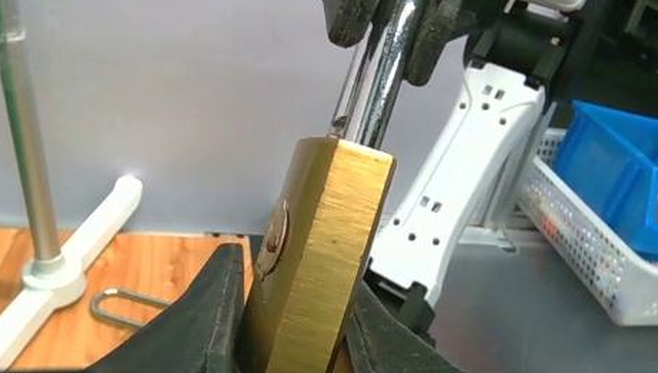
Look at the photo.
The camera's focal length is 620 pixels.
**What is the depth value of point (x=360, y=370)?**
about 3.3 in

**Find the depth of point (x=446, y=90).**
about 29.6 in

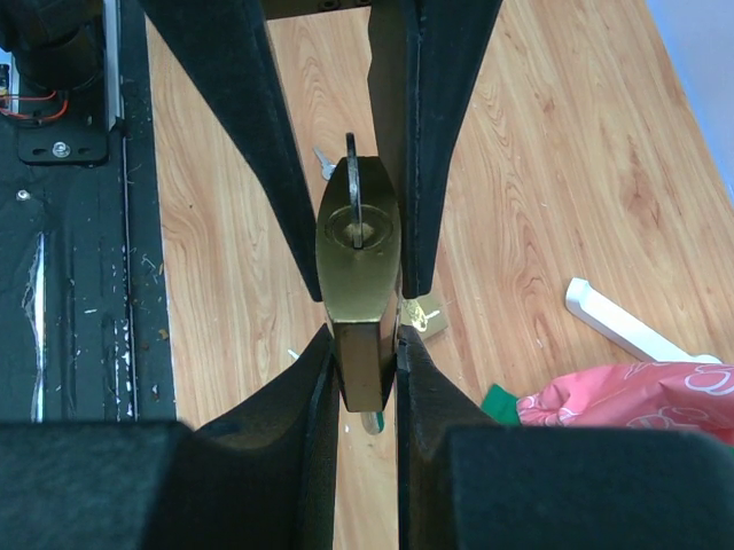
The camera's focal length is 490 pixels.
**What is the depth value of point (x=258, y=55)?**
about 3.3 in

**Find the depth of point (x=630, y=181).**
about 23.8 in

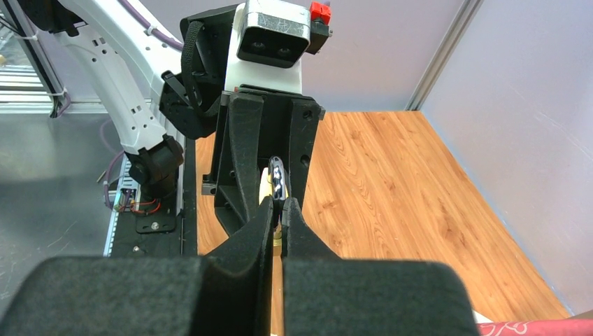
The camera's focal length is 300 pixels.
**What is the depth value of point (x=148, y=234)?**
about 21.9 in

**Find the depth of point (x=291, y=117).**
about 8.3 in

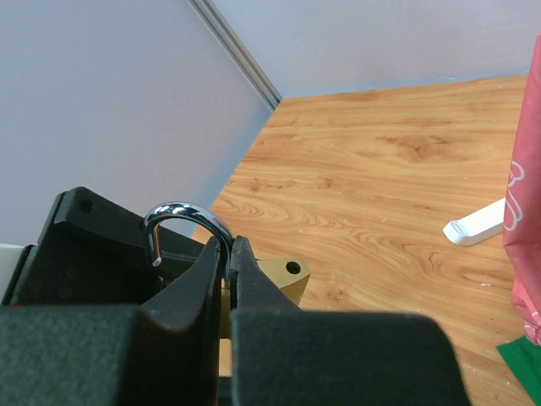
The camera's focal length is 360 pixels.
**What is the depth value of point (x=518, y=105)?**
about 21.8 in

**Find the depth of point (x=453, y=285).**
about 17.9 in

